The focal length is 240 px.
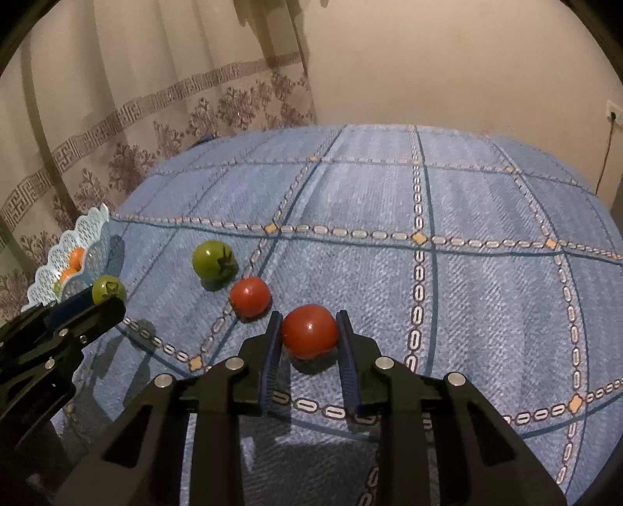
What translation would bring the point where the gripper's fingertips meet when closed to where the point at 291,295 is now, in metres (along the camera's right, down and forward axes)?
(-0.014, -0.010, 0.034)

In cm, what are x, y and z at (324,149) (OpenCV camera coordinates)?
(2.1, -14.9, 30.8)

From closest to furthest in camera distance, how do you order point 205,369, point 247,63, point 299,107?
1. point 205,369
2. point 247,63
3. point 299,107

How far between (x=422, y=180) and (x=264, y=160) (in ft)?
0.685

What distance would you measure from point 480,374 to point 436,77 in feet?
3.285

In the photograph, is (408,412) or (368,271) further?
(368,271)

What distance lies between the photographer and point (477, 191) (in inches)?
7.51

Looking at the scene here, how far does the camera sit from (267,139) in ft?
1.267

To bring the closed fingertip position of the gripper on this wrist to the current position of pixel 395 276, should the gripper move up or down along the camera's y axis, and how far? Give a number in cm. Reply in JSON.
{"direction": "up", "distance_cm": 2.3}

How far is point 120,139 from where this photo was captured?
1.124 ft

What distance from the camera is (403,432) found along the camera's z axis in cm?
4.5

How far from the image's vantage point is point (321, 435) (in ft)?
0.324

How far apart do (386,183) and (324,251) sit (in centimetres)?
10.5

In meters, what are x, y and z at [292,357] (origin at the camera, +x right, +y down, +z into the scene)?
(-0.010, 0.059, 0.133)

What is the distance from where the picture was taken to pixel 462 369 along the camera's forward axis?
0.103 m

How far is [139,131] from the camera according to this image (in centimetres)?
36.0

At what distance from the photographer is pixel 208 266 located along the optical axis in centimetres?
16.9

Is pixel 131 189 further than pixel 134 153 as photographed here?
Yes

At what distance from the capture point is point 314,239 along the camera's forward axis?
0.193 metres

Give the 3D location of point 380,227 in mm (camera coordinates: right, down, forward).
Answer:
(57, -24, 187)

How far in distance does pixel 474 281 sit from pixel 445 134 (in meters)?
0.291

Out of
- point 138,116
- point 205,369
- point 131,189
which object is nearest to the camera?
point 205,369

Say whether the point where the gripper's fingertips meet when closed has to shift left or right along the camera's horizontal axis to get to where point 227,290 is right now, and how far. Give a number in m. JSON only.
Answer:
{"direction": "left", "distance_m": 0.064}

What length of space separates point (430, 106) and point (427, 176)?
807 millimetres

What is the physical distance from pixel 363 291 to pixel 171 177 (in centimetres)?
38.2

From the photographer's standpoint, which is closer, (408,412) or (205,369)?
(408,412)

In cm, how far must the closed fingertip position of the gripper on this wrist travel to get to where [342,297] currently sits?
3.4
